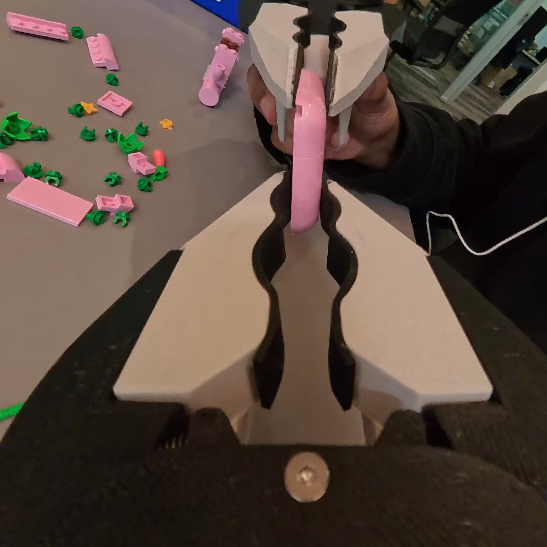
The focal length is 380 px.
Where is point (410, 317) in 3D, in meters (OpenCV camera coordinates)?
(0.029, 0.009, 0.078)

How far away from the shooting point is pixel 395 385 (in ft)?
0.221

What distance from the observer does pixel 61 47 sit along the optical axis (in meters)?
0.266

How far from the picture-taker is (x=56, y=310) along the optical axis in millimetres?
176

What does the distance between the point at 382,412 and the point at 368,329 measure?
0.049ft

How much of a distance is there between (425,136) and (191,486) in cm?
33.3

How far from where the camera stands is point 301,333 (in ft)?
0.747

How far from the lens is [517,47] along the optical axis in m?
3.456

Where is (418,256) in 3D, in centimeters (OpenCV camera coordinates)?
(3.7, -0.5, 9.2)

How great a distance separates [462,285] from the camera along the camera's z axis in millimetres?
83

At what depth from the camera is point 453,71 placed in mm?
4086

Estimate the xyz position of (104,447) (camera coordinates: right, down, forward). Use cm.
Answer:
(-2.4, 2.5, 6.4)

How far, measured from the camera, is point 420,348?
0.072m

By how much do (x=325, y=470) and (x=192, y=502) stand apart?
1.7 centimetres

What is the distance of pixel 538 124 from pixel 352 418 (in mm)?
286

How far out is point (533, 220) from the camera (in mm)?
263

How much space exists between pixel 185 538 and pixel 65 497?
20 millimetres
